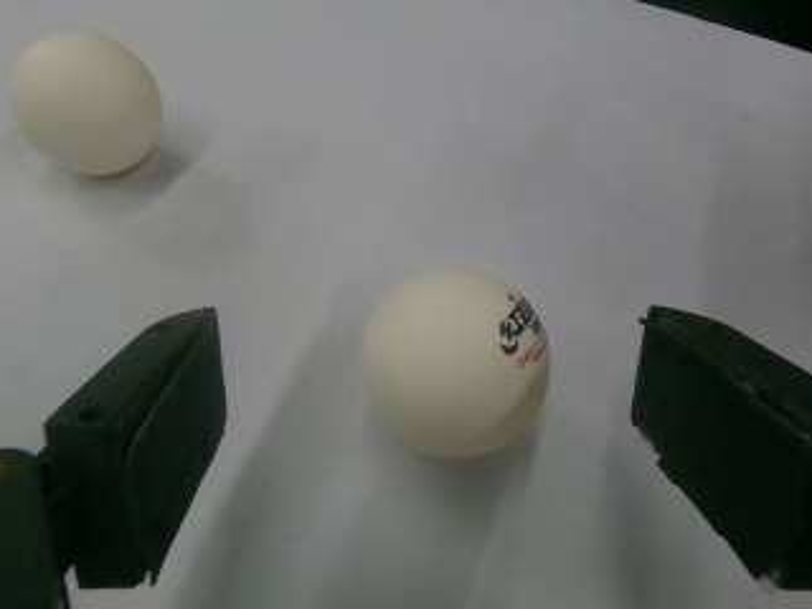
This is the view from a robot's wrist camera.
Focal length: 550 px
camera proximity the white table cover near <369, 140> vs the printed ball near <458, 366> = printed ball
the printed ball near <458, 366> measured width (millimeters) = 36
